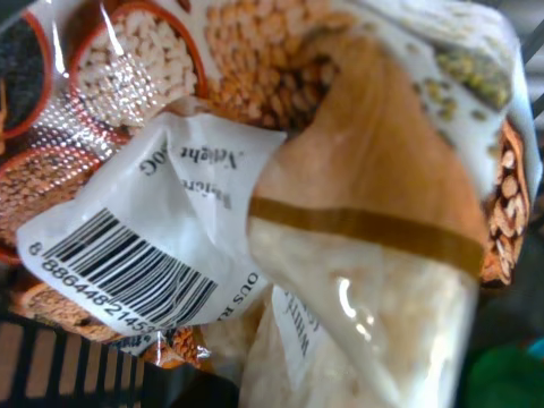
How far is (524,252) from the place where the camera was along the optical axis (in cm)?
33.7

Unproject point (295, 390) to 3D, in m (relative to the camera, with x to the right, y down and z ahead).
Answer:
(0.004, 0.032, 0.063)

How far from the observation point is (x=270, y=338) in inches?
3.09

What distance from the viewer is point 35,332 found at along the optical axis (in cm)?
14.8

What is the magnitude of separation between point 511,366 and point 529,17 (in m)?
0.19

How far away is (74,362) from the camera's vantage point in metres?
0.17

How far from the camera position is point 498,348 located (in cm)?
22.0

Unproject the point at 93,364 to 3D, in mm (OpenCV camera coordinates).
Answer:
(-92, 83, 190)

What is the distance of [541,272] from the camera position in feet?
1.08

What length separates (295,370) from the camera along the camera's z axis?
67mm

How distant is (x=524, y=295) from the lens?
32.2 centimetres

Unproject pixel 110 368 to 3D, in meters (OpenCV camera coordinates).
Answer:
(-0.091, 0.093, 0.207)

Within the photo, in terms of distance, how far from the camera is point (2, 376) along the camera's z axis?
0.13 meters
